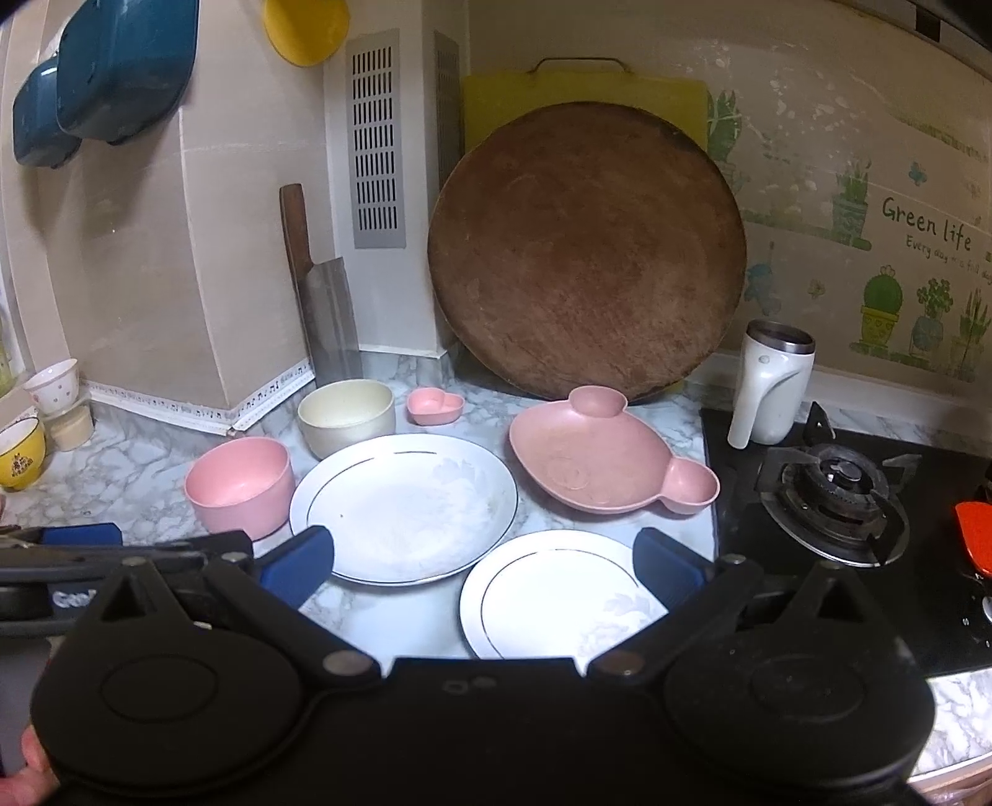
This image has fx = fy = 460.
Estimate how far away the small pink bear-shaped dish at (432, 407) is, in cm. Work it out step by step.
Real span ≈ 7.4 cm
Edge pixels: (406, 406), (463, 406)
Span in pixels = 463 − 406 = 57 px
Distance from the camera = focal length × real span / span in pixels = 460 × 7.4 / 57 = 59.7 cm
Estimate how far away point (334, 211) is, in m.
0.573
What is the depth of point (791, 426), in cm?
52.5
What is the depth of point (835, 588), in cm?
6.7
